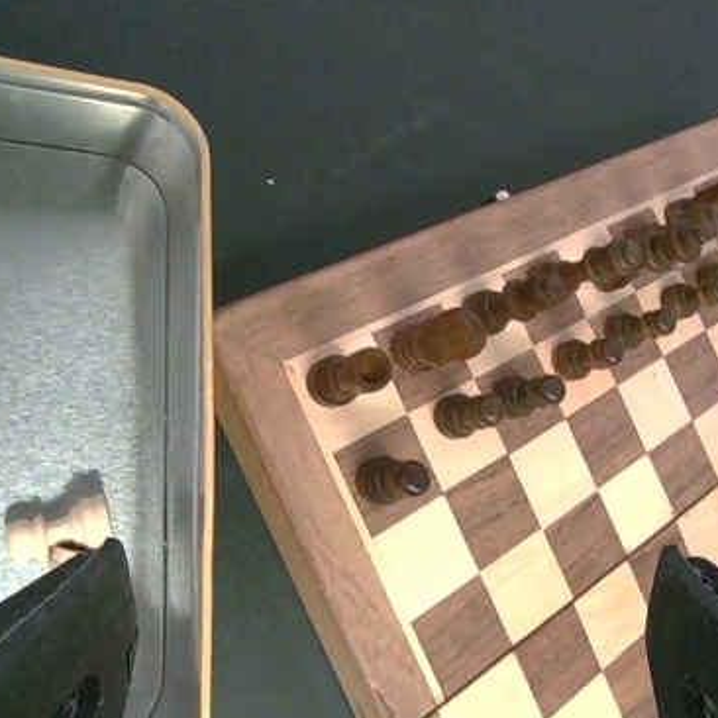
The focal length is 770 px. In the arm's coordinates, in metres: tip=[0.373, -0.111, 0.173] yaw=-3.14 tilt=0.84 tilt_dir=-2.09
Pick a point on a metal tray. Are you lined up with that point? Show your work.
Metal tray: at (195, 446)
Going straight down, the gripper lands at: (140, 555)
Error right in the image ≈ 0.003 m
Error up in the image ≈ 0.029 m
Image right, in the arm's axes = (cos(yaw), sin(yaw)) = (cos(-3.14), sin(-3.14)) = (-1.000, -0.002)
Image up, in the arm's axes = (-sin(yaw), cos(yaw)) = (0.002, -1.000)
Move = error right · image right + error up · image up = 0.003 · (-1.000, -0.002) + 0.029 · (0.002, -1.000) = (-0.003, -0.029) m
New position = tip + move = (0.373, -0.111) + (-0.003, -0.029) = (0.370, -0.140) m
Distance to move = √((-0.003)² + (-0.029)²) = 0.029 m
Lined up (within 0.02 m)? 0.029 ≥ 0.02, so no
